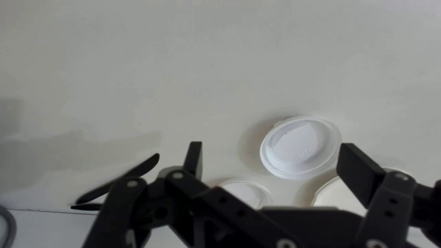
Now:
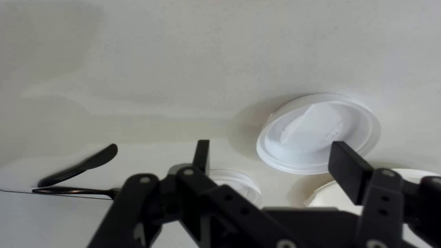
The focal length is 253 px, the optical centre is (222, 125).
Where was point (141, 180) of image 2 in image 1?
on the gripper
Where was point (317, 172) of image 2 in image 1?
[305, 178]
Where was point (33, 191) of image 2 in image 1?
[71, 209]
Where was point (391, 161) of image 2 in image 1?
hidden
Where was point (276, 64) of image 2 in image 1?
[273, 94]
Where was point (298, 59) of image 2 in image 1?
[286, 91]
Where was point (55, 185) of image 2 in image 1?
[91, 202]
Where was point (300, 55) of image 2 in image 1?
[287, 89]
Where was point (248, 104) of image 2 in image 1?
[255, 122]
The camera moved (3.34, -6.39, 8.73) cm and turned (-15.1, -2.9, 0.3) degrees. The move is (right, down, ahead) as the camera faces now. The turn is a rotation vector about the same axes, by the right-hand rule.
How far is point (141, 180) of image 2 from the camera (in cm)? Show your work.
Match in image 1: it moves with the camera, so can't triangulate
Depth ~ 10.8 cm
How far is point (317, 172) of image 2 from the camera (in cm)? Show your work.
Match in image 1: (305, 178)
Lens distortion: small
Without the rotation = (305, 178) rotated by (15.1, 2.9, -0.3) degrees = (318, 110)
Shift in y = 110 - 172 = -62 px
Pixels from centre = 110 - 125 = -15 px
Depth = (focal length * move down - pixels from centre * move ahead) / shift = (253 * (-6.39) - (-15) * 8.73) / (-62) = (-1616.67 - (-130.95)) / (-62) = -1485.72 / (-62) = 24.0 cm
